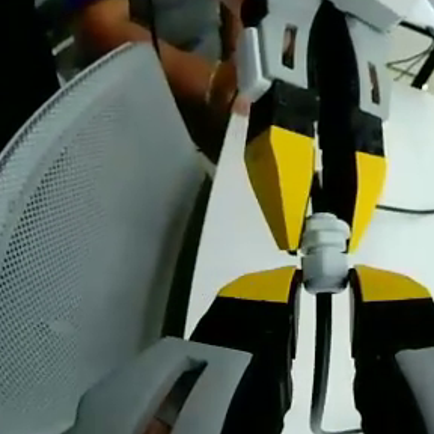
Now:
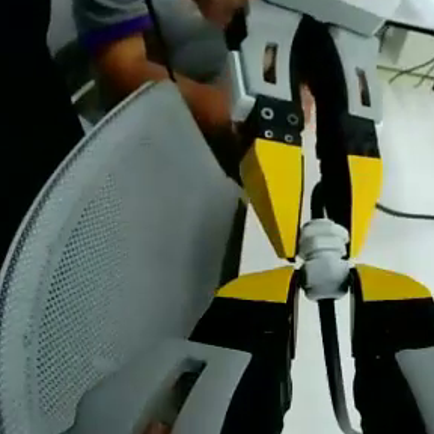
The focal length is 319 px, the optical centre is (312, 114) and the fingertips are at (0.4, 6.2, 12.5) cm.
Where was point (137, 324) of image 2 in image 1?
[97, 291]
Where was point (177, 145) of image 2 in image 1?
[150, 112]
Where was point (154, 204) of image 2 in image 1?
[121, 169]
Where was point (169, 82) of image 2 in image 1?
[148, 45]
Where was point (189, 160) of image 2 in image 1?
[161, 129]
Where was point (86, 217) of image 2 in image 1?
[50, 177]
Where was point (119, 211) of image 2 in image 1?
[86, 173]
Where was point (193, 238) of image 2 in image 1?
[159, 209]
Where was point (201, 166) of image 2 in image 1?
[172, 136]
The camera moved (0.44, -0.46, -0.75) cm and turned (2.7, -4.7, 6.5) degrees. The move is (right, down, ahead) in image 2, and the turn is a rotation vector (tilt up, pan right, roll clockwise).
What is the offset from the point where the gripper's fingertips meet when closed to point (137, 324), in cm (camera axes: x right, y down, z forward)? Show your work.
In image 1: (97, 291)
Lens distortion: too large to triangulate
Depth ≈ 20.2 cm
Right of the camera ≈ -15.2 cm
Down from the camera ≈ 18.4 cm
Offset = (right, down, depth) − fingertips = (-15.2, 18.4, 20.2) − (0.4, 6.2, 12.5) = (-15.6, 12.2, 7.7) cm
Between the fingers? no
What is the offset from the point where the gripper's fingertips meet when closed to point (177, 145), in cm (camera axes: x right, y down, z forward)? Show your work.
In image 1: (150, 112)
Lens distortion: too large to triangulate
Depth ≈ 29.6 cm
Right of the camera ≈ -13.4 cm
Down from the camera ≈ 3.1 cm
Offset = (right, down, depth) − fingertips = (-13.4, 3.1, 29.6) − (0.4, 6.2, 12.5) = (-13.8, -3.1, 17.1) cm
Between the fingers? no
